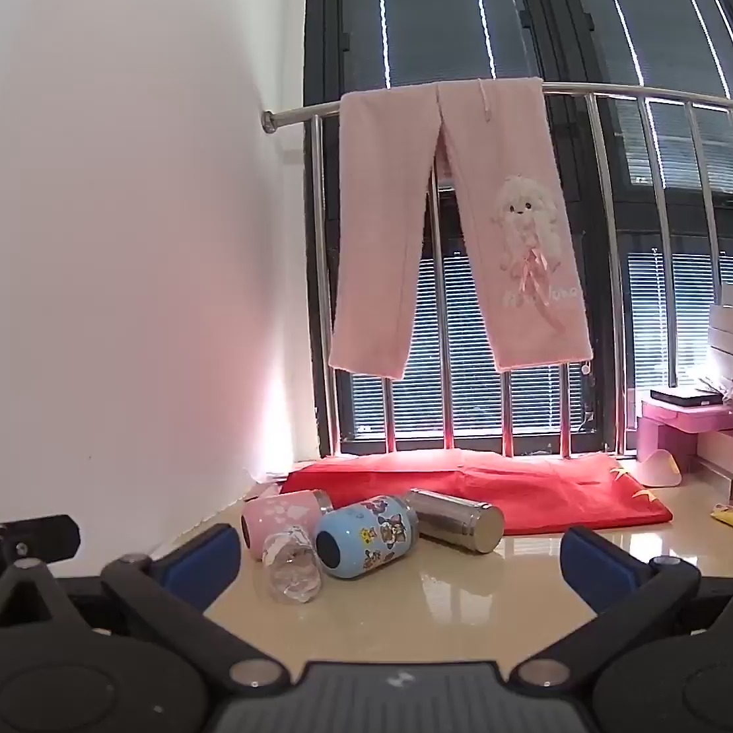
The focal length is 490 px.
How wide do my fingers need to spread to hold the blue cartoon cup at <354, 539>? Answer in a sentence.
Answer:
To grasp the blue cartoon cup at <354, 539>, the gripper must open about 0.078 metres.
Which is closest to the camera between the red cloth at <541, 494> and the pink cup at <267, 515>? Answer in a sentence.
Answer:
Of the pink cup at <267, 515> and the red cloth at <541, 494>, the one nearer the lens is the pink cup.
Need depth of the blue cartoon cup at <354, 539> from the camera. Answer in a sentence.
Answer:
The depth of the blue cartoon cup at <354, 539> is 0.538 metres.
